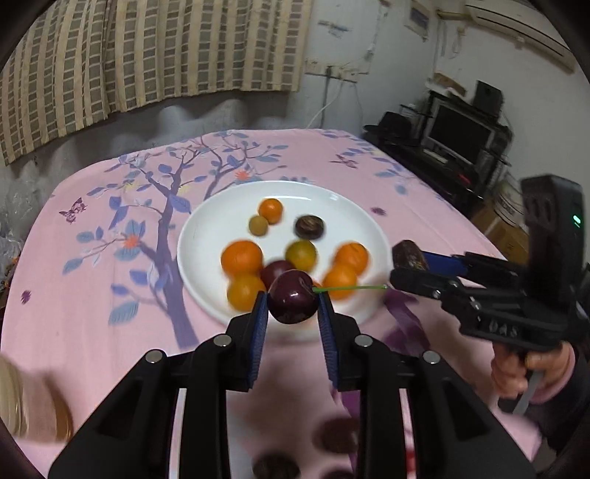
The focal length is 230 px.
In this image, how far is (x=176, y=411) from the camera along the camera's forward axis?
118 mm

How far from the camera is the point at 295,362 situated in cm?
18.9

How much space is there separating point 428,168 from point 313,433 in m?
1.14

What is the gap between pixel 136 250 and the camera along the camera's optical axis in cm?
25.2

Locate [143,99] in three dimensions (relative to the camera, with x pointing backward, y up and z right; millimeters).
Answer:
(-545, 500, -515)

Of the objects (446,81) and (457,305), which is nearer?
(457,305)

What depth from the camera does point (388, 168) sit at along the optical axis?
1.640 ft

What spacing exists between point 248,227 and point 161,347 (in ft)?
0.59

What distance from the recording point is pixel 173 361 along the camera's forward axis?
0.07 m

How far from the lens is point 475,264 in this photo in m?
0.15

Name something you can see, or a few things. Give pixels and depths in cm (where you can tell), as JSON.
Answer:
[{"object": "pink tablecloth", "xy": [93, 295]}, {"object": "dark brown fruit", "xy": [309, 226], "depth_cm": 29.1}, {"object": "jar", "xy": [21, 402]}, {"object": "dark red cherry", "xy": [292, 301], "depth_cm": 11.8}, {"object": "white plate", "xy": [206, 235], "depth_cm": 27.2}]

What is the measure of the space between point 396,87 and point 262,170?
1.29 meters

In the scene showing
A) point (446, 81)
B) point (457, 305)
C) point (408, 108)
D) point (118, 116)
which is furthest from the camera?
point (408, 108)

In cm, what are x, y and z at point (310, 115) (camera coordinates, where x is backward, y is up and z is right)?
(-104.9, 66.0, 9.8)

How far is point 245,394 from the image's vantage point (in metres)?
0.16

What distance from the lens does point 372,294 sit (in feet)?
0.74

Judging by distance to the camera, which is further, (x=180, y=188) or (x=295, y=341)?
(x=180, y=188)

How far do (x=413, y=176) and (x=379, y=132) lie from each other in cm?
76.0
